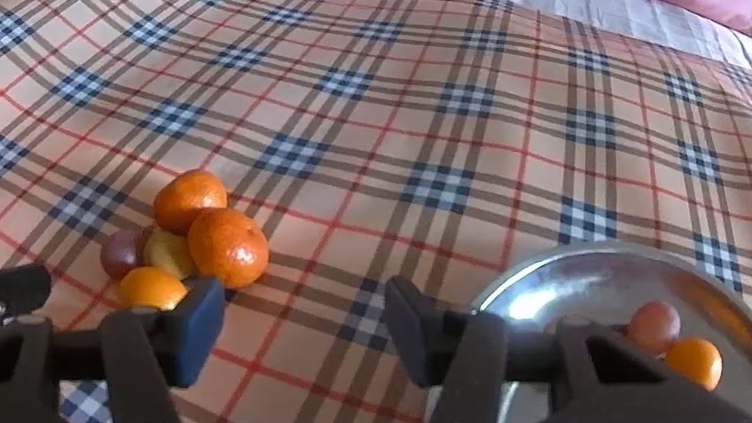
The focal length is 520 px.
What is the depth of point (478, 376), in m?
0.07
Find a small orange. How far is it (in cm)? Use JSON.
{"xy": [227, 244], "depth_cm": 25.3}
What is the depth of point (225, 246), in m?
0.25
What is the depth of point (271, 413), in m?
0.21
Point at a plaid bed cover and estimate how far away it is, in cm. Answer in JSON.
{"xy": [435, 132], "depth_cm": 36.2}
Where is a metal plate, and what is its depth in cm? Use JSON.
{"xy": [593, 282], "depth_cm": 23.8}
